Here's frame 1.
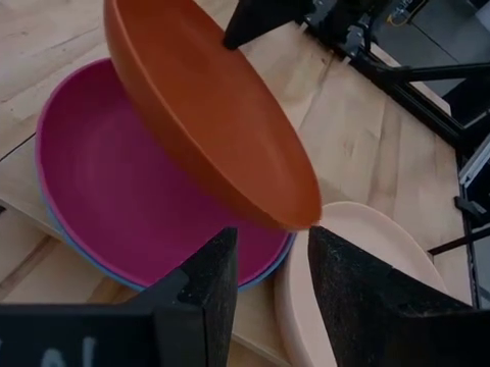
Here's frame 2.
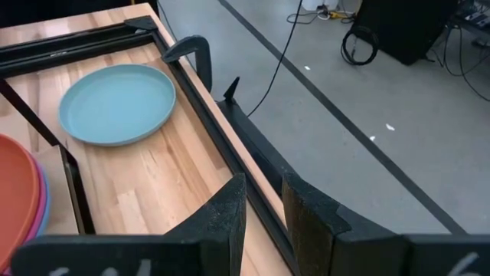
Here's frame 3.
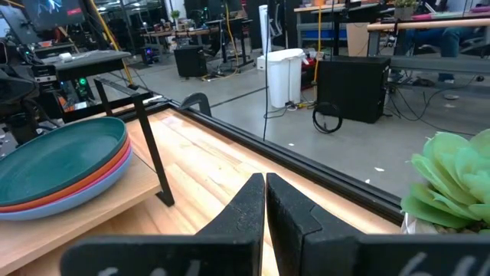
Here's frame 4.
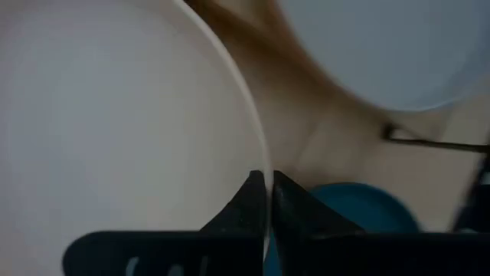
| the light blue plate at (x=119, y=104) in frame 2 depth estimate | 0.432m |
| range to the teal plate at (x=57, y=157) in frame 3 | 0.394m |
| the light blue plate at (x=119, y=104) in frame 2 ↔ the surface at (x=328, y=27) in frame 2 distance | 2.306m |
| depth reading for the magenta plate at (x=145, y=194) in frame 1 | 0.241m |
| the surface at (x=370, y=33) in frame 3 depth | 2.470m |
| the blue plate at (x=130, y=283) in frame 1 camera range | 0.188m |
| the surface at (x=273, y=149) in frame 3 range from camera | 0.471m |
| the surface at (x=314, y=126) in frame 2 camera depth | 1.544m |
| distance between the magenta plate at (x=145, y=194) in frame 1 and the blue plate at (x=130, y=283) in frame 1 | 0.073m |
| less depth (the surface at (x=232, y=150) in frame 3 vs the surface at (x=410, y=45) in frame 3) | the surface at (x=232, y=150) in frame 3 |
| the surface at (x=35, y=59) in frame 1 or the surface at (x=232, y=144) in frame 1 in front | the surface at (x=232, y=144) in frame 1 |
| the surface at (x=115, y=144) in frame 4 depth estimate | 0.144m |
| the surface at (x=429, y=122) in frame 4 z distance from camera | 0.257m |
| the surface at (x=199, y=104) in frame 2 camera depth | 0.434m |
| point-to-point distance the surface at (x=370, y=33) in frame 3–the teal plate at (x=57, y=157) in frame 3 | 2.826m |
